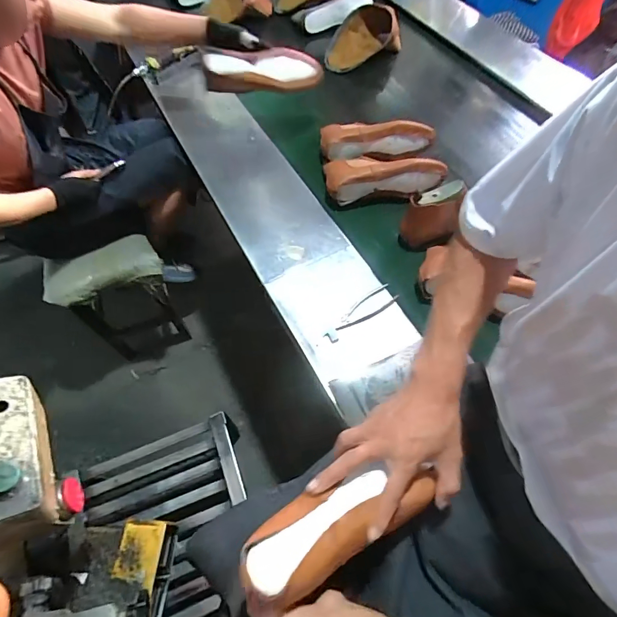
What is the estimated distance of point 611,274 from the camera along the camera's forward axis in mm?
261

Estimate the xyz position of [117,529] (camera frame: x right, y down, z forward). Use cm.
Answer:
(-45.4, 52.5, 92.9)

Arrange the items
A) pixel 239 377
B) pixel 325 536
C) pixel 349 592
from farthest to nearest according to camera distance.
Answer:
pixel 239 377 → pixel 349 592 → pixel 325 536

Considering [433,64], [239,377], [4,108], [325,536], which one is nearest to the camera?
[325,536]

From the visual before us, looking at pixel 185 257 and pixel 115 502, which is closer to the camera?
pixel 115 502

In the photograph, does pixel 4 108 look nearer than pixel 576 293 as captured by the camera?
No

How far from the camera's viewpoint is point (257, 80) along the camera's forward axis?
3.185ft

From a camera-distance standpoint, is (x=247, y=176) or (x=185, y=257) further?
(x=185, y=257)

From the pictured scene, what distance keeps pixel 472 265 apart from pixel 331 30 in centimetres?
139.9

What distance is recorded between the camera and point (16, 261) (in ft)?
5.87

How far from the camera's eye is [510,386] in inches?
15.91

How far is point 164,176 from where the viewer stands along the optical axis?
1103 mm

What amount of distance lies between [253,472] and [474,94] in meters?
1.60

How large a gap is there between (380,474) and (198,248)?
126.2cm

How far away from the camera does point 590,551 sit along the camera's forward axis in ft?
1.01

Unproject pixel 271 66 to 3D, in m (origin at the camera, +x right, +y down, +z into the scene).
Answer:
(-0.092, -0.606, 0.978)

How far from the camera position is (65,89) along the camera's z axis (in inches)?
57.63

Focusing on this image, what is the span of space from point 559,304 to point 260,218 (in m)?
0.73

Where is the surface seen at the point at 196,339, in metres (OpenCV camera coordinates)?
(-0.442, 0.124, 1.546)

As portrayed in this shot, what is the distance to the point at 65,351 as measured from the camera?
1409 millimetres

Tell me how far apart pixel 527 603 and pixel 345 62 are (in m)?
1.50

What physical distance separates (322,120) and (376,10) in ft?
1.38

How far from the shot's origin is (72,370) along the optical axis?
55.66 inches
